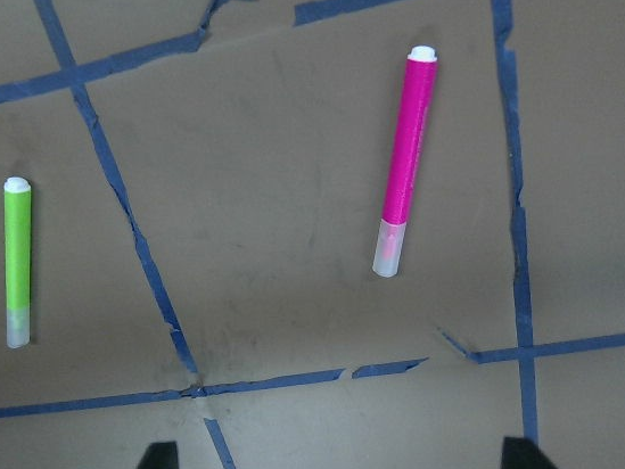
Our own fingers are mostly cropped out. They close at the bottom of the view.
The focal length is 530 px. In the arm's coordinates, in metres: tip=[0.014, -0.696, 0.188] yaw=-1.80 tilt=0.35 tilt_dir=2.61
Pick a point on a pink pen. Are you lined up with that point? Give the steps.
Pink pen: at (421, 67)
Where the gripper would land: (349, 230)
Gap right in the picture ≈ 0.036 m
Gap up in the picture ≈ 0.099 m
Picture right, in the arm's axes = (cos(yaw), sin(yaw)) = (cos(-1.80), sin(-1.80)) = (-0.227, -0.974)
Picture up, in the arm's axes = (-sin(yaw), cos(yaw)) = (0.974, -0.227)
Move = gap right × picture right + gap up × picture up = 0.036 × (-0.227, -0.974) + 0.099 × (0.974, -0.227) = (0.088, -0.058) m
New position = tip + move = (0.014, -0.696) + (0.088, -0.058) = (0.102, -0.754) m
Distance to move = √(0.088² + (-0.058)²) = 0.105 m
Lined up (within 0.02 m)? 0.105 ≥ 0.02, so no
